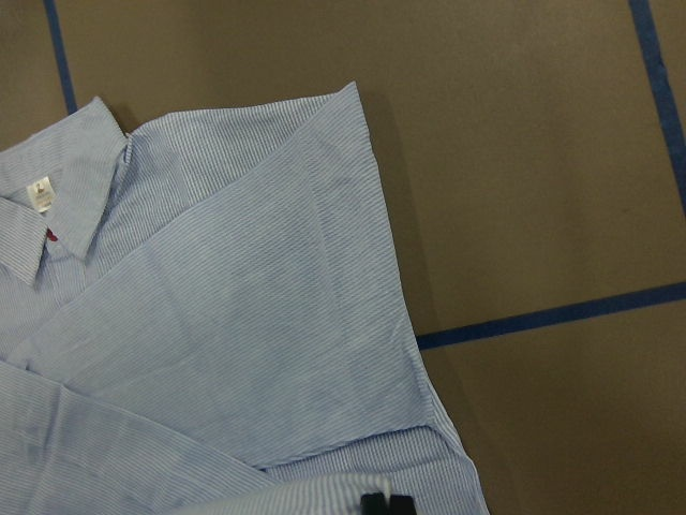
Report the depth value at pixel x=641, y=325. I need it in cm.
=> 29.0 centimetres
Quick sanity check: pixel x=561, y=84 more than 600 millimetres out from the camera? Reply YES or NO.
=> NO
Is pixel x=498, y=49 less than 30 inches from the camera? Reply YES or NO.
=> YES
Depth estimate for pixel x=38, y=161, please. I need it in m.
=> 0.401 metres
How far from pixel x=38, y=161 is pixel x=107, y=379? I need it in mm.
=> 185 millimetres
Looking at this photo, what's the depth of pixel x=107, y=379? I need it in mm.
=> 385 millimetres
